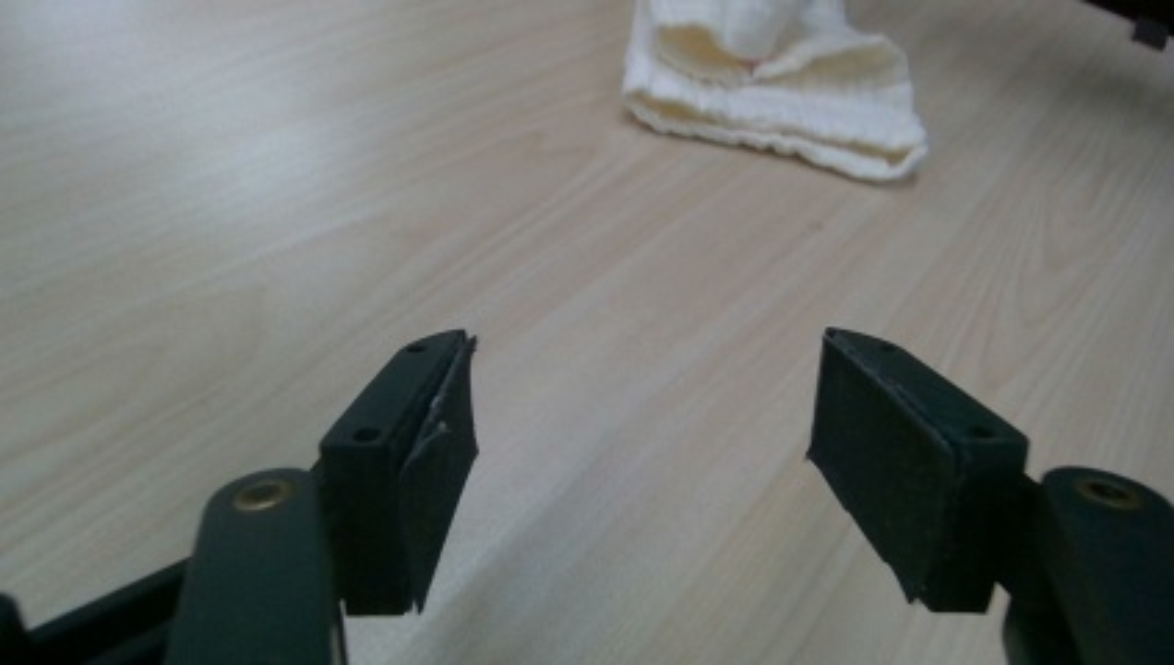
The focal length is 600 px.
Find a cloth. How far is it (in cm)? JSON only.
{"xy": [757, 73], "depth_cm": 27.9}
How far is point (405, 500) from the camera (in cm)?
7.0
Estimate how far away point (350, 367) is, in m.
0.170
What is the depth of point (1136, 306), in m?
0.235
